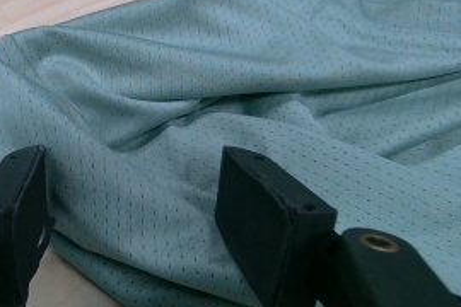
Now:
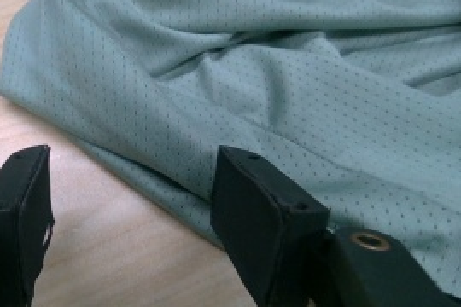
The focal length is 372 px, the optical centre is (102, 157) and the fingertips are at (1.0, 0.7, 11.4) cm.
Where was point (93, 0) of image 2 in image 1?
[45, 69]
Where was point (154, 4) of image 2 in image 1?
[112, 71]
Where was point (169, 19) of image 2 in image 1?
[130, 87]
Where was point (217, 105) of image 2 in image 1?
[183, 179]
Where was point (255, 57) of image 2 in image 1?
[225, 126]
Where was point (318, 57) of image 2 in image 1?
[293, 128]
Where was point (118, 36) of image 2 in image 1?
[73, 106]
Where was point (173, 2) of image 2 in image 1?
[132, 68]
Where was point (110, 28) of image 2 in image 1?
[64, 98]
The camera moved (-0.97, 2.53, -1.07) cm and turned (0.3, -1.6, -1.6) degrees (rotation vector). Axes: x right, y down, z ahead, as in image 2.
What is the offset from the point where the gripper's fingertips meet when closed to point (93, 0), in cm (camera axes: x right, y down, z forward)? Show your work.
In image 1: (45, 69)
Lens distortion: small
Without the rotation = (45, 69) rotated by (-0.3, 1.6, 1.6) degrees = (58, 70)
Shift in y = 70 − 0 = 70 px
Pixels from centre = 70 − 157 = -87 px
Depth = (focal length × move down − pixels from centre × move ahead) / shift = (372 × 2.53 − (-87) × (-1.07)) / 70 = (941.16 − 93.09) / 70 = 848.07 / 70 = 12.1 cm
Right of the camera = (x − centre x) × depth / focal length = (93 − 102) × 12.1 / 372 = -0.3 cm
Down from the camera = (y − centre y) × depth / focal length = (0 − 157) × 12.1 / 372 = -5.1 cm
Offset = (right, down, depth) − fingertips = (-0.3, -5.1, 12.1) − (1.0, 0.7, 11.4) = (-1.3, -5.8, 0.7) cm
Would the fingertips close on that exact spot? no
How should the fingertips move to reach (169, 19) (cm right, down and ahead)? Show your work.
In image 1: (130, 87)
Lens distortion: small
Without the rotation = (130, 87) rotated by (-0.3, 1.6, 1.6) degrees = (142, 90)
Shift in y = 90 − 19 = 71 px
Pixels from centre = 90 − 157 = -67 px
Depth = (focal length × move down − pixels from centre × move ahead) / shift = (372 × 2.53 − (-67) × (-1.07)) / 71 = (941.16 − 71.69) / 71 = 869.47 / 71 = 12.2 cm
Right of the camera = (x − centre x) × depth / focal length = (169 − 102) × 12.2 / 372 = 2.2 cm
Down from the camera = (y − centre y) × depth / focal length = (19 − 157) × 12.2 / 372 = -4.5 cm
Offset = (right, down, depth) − fingertips = (2.2, -4.5, 12.2) − (1.0, 0.7, 11.4) = (1.2, -5.2, 0.8) cm
Would the fingertips close on that exact spot? no
